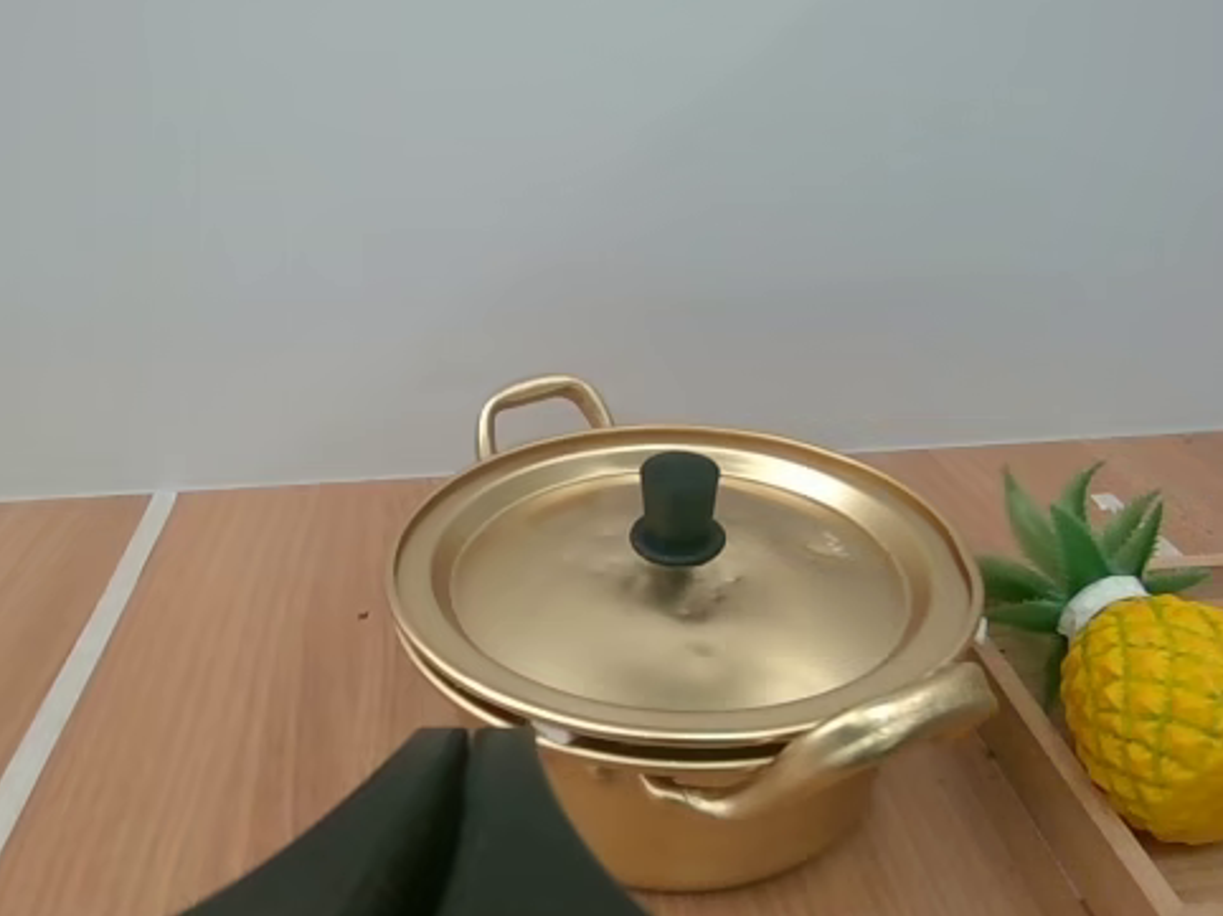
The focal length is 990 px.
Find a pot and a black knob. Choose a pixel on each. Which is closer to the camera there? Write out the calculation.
Pot: pixel (719, 820), depth ≈ 22.7 cm
Black knob: pixel (681, 511), depth ≈ 27.3 cm
Depths: 22.7 < 27.3
Closer to the camera: pot
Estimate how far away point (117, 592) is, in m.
0.407
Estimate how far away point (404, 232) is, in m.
0.429
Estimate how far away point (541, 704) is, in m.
0.232
